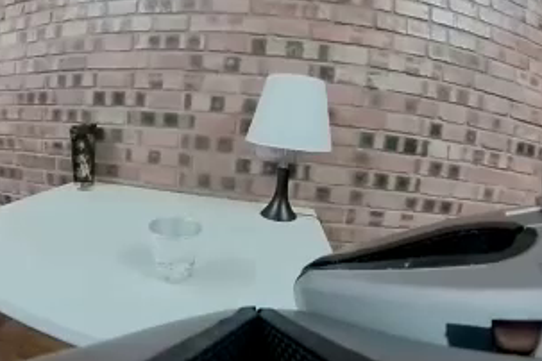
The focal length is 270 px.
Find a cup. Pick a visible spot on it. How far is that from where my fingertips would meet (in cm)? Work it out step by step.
Where the fingertips would meet: pixel (274, 304), depth: about 11.0 cm
Cup: pixel (174, 233), depth: about 38.8 cm
Ahead = object depth - fingertip depth = 38.8 - 11.0 = 27.8 cm
Right of the fingertips: about -12.9 cm
Down from the fingertips: about 2.5 cm
Total distance = sqrt(ahead^2 + right^2 + down^2) = sqrt(27.8^2 + (-12.9)^2 + 2.5^2) = 30.7 cm
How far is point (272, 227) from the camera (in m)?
0.660
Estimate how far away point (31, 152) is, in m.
0.882
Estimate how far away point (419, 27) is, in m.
0.713
